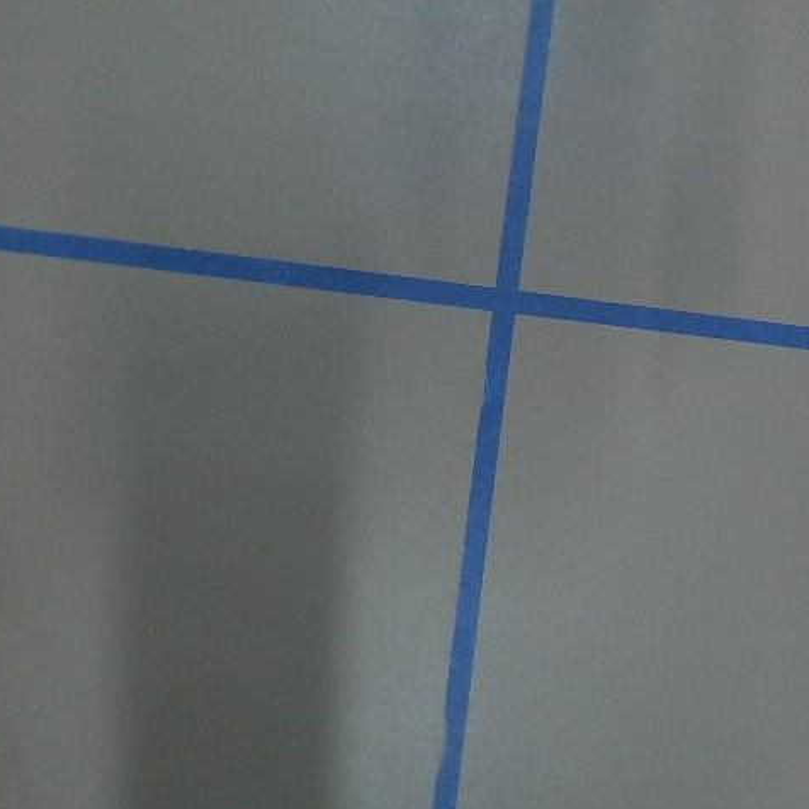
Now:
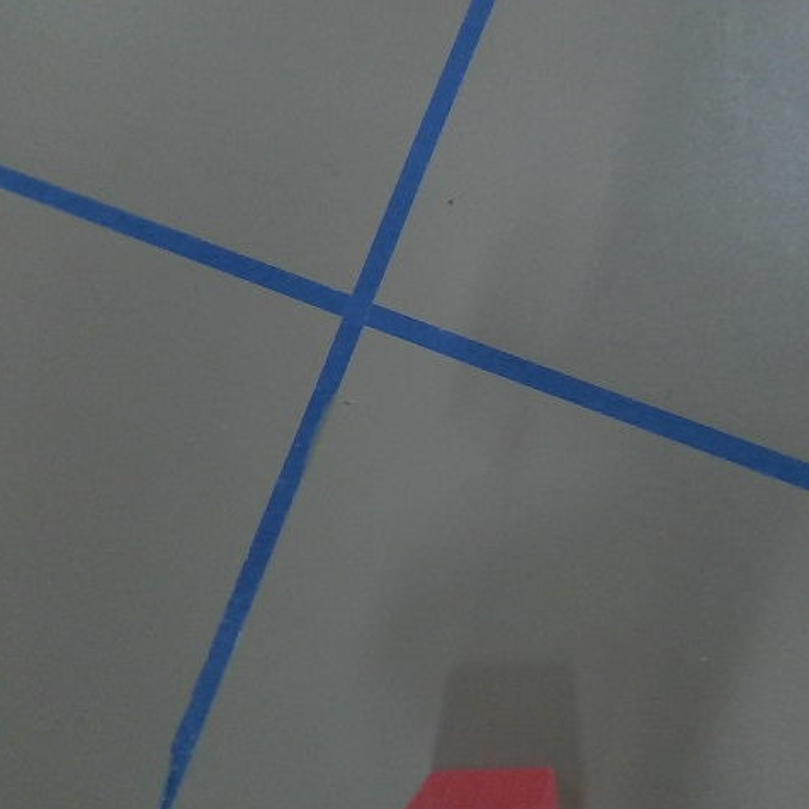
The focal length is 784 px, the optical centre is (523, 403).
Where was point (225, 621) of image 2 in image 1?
out of view
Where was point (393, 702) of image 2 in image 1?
out of view
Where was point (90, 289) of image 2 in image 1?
out of view
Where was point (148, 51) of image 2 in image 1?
out of view
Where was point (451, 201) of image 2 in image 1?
out of view
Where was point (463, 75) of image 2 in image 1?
out of view
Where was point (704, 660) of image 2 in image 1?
out of view
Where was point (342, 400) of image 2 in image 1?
out of view
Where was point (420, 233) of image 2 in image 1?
out of view
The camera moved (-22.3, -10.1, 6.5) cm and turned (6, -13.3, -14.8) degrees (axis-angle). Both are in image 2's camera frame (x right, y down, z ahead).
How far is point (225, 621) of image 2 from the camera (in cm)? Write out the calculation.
Same point in image 1: out of view, so can't triangulate
Depth by eye ≈ 32.8 cm
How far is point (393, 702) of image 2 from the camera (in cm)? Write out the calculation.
Same point in image 1: out of view, so can't triangulate
Depth by eye ≈ 31.5 cm
